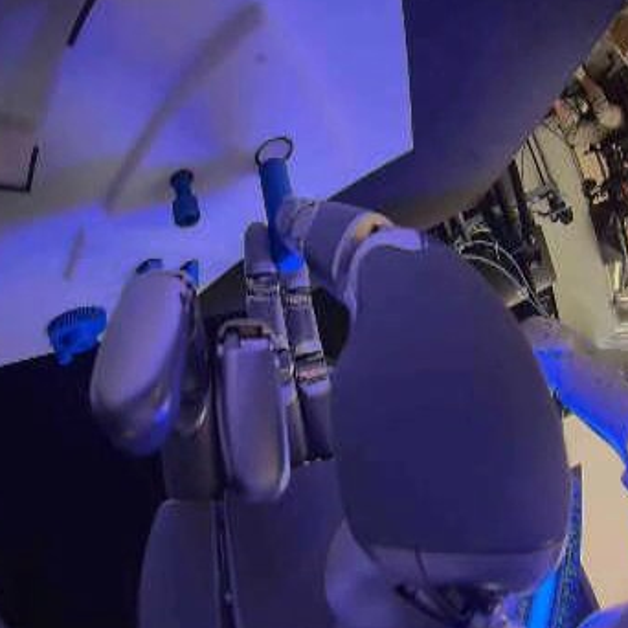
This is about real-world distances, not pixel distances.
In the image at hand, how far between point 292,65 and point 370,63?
4.1 cm

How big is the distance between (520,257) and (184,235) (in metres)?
0.638

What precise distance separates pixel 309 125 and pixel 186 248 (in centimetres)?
11.9

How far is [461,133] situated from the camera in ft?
0.615

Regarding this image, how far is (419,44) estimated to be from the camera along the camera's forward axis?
0.092 m

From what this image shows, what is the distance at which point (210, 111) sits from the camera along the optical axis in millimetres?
86

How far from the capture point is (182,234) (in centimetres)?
15.9

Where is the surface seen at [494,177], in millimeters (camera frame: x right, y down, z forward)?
(330, -208, 353)

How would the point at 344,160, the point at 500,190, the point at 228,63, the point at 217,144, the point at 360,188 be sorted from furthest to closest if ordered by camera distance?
the point at 500,190 → the point at 360,188 → the point at 344,160 → the point at 217,144 → the point at 228,63

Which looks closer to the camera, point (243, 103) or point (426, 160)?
point (243, 103)

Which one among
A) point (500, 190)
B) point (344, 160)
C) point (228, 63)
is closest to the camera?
point (228, 63)

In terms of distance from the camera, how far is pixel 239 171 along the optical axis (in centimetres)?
13.1

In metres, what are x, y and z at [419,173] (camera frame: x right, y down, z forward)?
(0.118, -0.131, 0.249)

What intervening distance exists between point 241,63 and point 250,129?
3.3 cm

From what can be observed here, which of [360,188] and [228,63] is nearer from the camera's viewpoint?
[228,63]

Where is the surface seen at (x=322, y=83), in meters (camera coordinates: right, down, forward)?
(0.001, -0.090, 0.101)

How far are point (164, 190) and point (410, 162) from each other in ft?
0.701

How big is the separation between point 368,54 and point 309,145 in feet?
0.192

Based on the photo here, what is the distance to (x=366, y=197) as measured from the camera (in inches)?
10.26

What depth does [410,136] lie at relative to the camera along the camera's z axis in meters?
0.173

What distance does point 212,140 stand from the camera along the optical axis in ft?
0.332

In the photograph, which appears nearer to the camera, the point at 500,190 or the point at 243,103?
the point at 243,103

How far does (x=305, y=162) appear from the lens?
154 mm
